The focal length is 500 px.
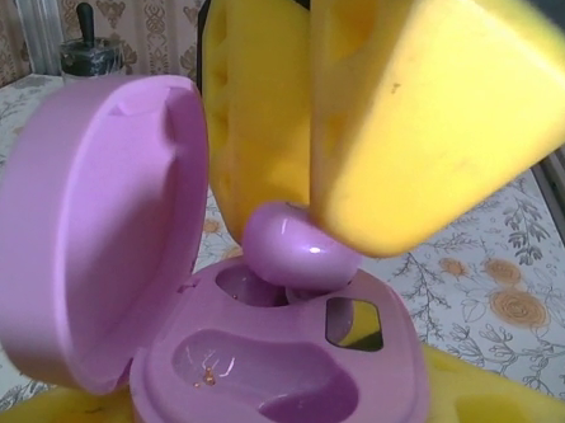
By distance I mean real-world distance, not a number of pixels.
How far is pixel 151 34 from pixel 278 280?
0.738m

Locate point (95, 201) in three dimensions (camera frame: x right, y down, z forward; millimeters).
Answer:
(-26, -1, 69)

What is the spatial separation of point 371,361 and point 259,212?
2.9 cm

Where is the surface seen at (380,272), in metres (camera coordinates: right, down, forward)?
(0.076, 0.047, 0.386)

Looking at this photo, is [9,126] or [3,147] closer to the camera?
[3,147]

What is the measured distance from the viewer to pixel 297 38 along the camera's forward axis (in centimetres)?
10.6

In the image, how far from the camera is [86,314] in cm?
6.4

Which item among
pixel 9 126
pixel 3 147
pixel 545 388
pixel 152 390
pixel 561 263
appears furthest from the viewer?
pixel 9 126

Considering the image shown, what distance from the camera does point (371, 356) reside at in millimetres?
68

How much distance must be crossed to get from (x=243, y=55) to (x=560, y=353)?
318 millimetres

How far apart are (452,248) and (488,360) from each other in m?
0.117

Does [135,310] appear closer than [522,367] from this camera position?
Yes

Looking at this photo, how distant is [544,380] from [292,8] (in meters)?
0.294

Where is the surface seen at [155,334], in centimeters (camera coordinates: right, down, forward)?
(-1.8, 1.8, 7.2)

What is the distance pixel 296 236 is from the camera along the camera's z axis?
0.078 metres

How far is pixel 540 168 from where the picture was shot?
0.542 m

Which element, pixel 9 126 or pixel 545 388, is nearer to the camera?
pixel 545 388

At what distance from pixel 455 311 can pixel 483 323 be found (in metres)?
0.019

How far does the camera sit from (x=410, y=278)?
38.0 centimetres

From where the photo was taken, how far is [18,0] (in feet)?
2.350

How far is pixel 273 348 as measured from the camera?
71mm

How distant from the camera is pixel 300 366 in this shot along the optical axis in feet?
0.227

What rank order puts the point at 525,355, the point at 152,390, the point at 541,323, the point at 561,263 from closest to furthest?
the point at 152,390
the point at 525,355
the point at 541,323
the point at 561,263
